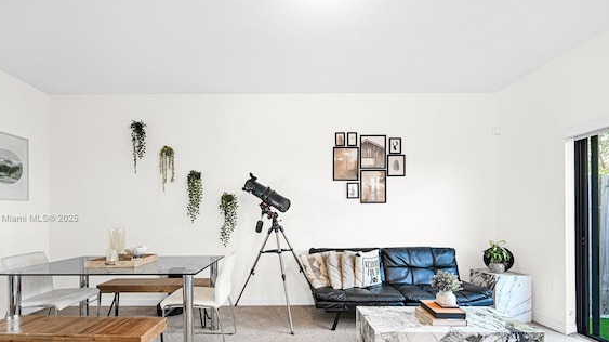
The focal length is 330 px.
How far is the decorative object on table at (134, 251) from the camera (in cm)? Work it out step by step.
Edges: (124, 253), (147, 250)
Physical span: about 21.6 cm
Apparent span = sqrt((147 - 124)^2 + (253 - 250)^2) = 23 px
Distance = focal length * physical span / apparent span = 330 * 21.6 / 23 = 309.9 cm
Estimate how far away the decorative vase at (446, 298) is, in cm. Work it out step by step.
Edges: (435, 299), (456, 298)
Physical span: about 15.9 cm
Apparent span = sqrt((456 - 435)^2 + (299 - 298)^2) = 21 px
Distance = focal length * physical span / apparent span = 330 * 15.9 / 21 = 249.9 cm
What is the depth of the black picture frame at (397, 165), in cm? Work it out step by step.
Edges: (396, 154), (396, 176)
Physical span: about 30.1 cm
Apparent span = 176 - 154 = 22 px
Distance = focal length * physical span / apparent span = 330 * 30.1 / 22 = 451.5 cm
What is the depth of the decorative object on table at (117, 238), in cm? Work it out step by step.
Edges: (118, 227), (119, 254)
Physical span: about 24.0 cm
Apparent span = sqrt((119 - 118)^2 + (254 - 227)^2) = 27 px
Distance = focal length * physical span / apparent span = 330 * 24.0 / 27 = 293.3 cm
